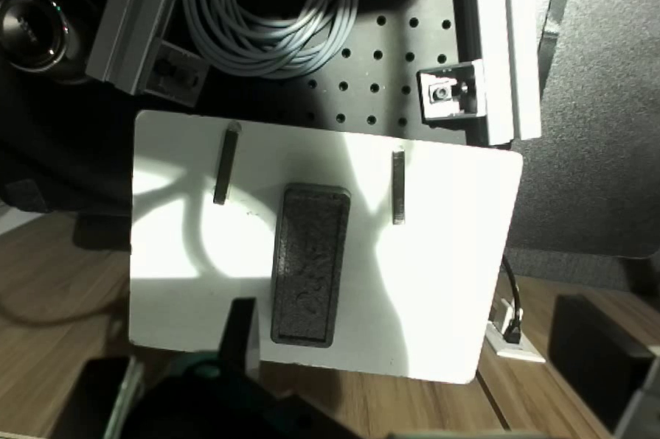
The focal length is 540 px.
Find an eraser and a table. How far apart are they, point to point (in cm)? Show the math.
Eraser: at (311, 267), depth: about 43.1 cm
Table: at (443, 289), depth: about 44.2 cm
Gap in the image plane: about 10.9 cm
Depth gap = 44.2 - 43.1 = 1.1 cm
Straight-line distance = sqrt(gap in the image plane^2 + depth gap^2) = sqrt(10.9^2 + 1.1^2) = 11.0 cm
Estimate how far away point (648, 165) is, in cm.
47.7
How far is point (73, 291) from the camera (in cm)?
93.1
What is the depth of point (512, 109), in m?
0.424
